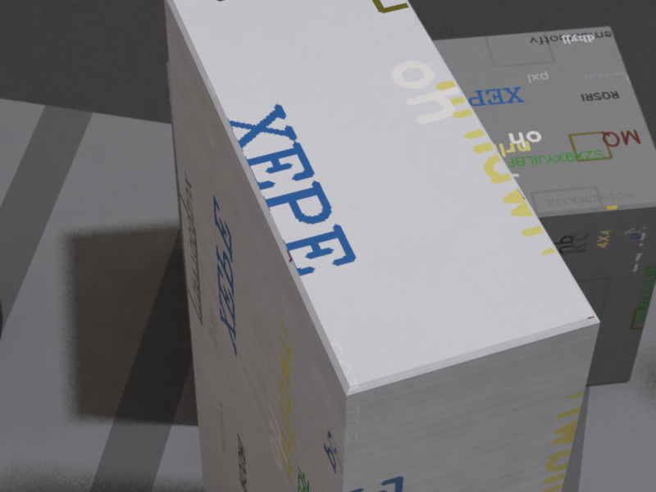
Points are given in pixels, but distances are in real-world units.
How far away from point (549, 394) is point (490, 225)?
0.087 feet

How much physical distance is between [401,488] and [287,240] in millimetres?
41

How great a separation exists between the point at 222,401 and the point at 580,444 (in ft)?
0.443

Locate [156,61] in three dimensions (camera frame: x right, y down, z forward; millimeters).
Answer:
(-161, -173, 1516)

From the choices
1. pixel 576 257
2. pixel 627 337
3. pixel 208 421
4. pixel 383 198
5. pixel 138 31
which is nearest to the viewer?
pixel 383 198

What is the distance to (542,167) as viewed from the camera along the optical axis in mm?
393

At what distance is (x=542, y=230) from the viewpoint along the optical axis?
240 millimetres

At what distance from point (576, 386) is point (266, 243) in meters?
0.051

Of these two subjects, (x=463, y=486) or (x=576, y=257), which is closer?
(x=463, y=486)

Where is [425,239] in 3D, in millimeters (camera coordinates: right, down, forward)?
(14, -1, 238)

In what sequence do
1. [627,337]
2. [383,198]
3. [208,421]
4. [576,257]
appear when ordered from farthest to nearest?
[627,337] → [576,257] → [208,421] → [383,198]

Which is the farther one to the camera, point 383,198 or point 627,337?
point 627,337

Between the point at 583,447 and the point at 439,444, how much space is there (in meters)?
0.197

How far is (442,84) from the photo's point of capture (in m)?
0.260

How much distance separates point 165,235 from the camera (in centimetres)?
47.4

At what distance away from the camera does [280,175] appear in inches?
9.70

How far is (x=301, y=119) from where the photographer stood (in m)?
0.254

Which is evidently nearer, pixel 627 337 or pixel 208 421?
pixel 208 421

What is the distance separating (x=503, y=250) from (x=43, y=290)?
24.7cm

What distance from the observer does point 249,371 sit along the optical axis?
0.289 meters

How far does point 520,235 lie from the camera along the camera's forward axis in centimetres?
23.9

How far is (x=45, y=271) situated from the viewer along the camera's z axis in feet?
1.523

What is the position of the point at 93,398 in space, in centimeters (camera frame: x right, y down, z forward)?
(-6.3, 4.1, 43.5)
